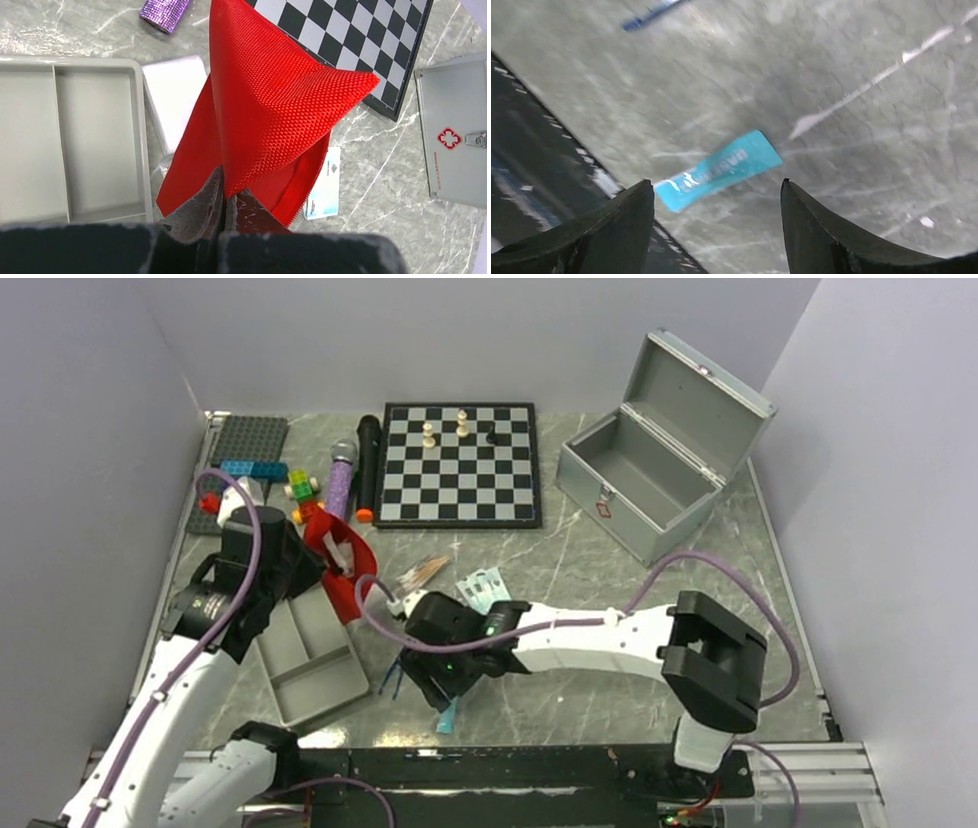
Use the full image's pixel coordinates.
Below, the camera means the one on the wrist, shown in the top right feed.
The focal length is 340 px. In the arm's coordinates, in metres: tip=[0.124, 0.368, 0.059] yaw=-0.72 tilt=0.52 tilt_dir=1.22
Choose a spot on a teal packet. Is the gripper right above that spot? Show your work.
Teal packet: at (718, 171)
Where the gripper would land: (734, 152)
Gap right in the picture ~ -0.010 m
Gap up in the picture ~ -0.013 m
Picture right, in the arm's axes = (cos(yaw), sin(yaw)) = (cos(-0.72), sin(-0.72)) = (0.752, -0.659)
Picture up, in the arm's axes = (-sin(yaw), cos(yaw)) = (0.659, 0.752)
Move = gap right * picture right + gap up * picture up = -0.010 * (0.752, -0.659) + (-0.013) * (0.659, 0.752) = (-0.016, -0.003) m
Goal = tip + move = (0.124, 0.368) + (-0.016, -0.003) = (0.108, 0.365) m
Distance to move = sqrt((-0.016)**2 + (-0.003)**2) = 0.016 m
Lined up (within 0.02 m)? 0.016 < 0.02, so yes
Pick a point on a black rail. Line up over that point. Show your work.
Black rail: at (526, 157)
Where the gripper would land: (734, 152)
Gap right in the picture ~ -0.136 m
Gap up in the picture ~ -0.014 m
Picture right, in the arm's axes = (cos(yaw), sin(yaw)) = (cos(-0.72), sin(-0.72)) = (0.752, -0.659)
Picture up, in the arm's axes = (-sin(yaw), cos(yaw)) = (0.659, 0.752)
Move = gap right * picture right + gap up * picture up = -0.136 * (0.752, -0.659) + (-0.014) * (0.659, 0.752) = (-0.111, 0.079) m
Goal = tip + move = (0.124, 0.368) + (-0.111, 0.079) = (0.013, 0.447) m
Distance to move = sqrt((-0.111)**2 + 0.079**2) = 0.136 m
Lined up to begin with (within 0.02 m)? 0.136 >= 0.02, so no
